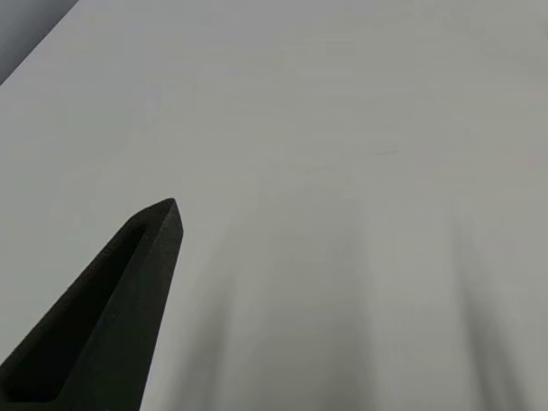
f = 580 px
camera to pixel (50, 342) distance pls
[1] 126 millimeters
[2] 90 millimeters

2

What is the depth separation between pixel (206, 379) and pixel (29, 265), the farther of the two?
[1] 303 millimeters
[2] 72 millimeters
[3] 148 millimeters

2

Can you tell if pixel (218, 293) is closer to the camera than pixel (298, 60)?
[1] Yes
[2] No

1

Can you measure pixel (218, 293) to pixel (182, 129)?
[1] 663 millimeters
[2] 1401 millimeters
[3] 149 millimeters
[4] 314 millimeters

3

